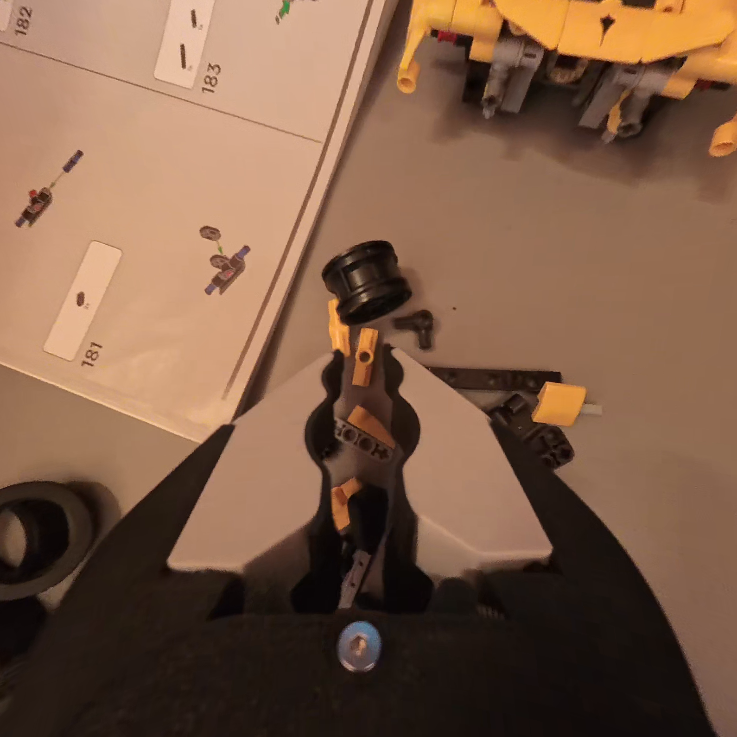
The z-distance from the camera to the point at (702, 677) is 14 centimetres.
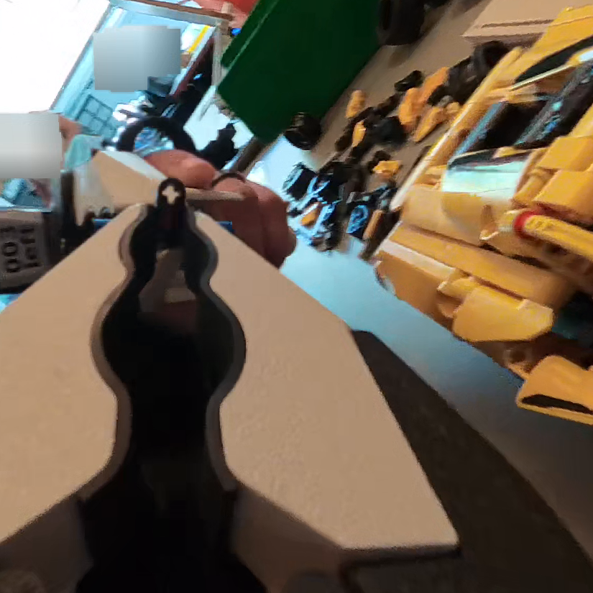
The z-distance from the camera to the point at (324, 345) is 10 centimetres.
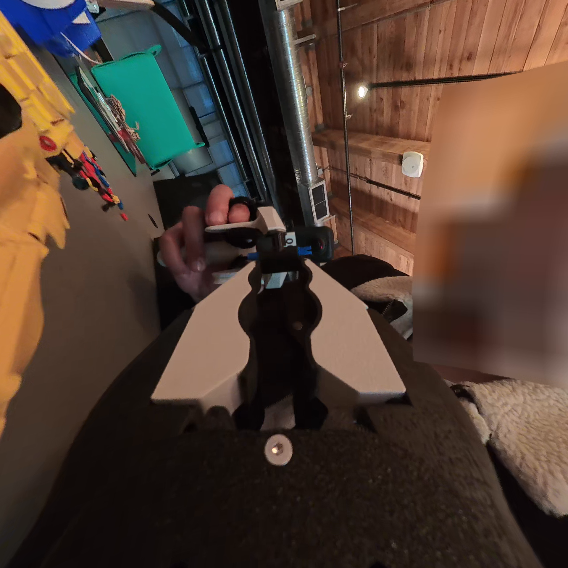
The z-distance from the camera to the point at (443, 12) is 206 centimetres.
